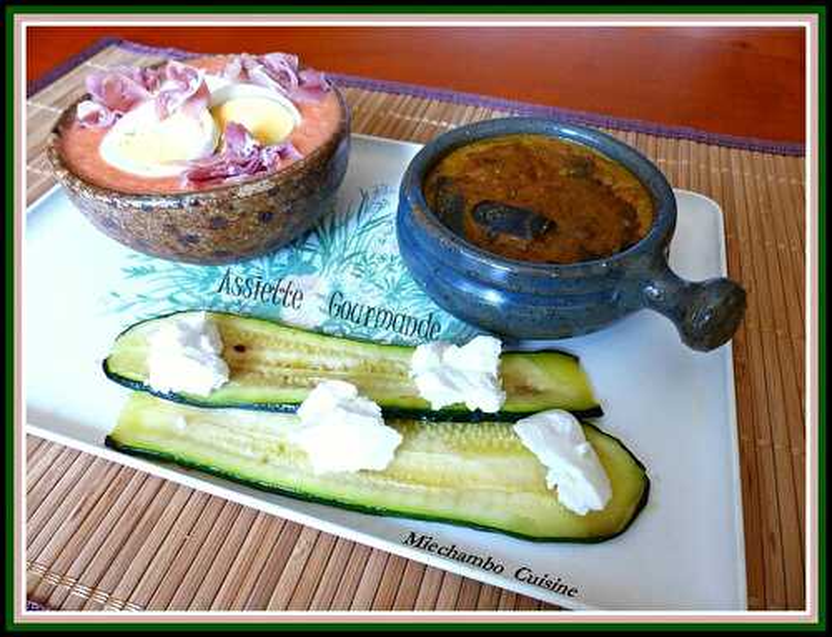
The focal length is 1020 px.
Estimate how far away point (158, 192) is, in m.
0.42
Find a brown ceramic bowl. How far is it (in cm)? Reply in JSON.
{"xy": [213, 207], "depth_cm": 41.3}
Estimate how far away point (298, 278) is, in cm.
46.6
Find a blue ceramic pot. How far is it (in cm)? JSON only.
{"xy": [559, 285], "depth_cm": 39.8}
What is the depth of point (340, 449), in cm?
37.7
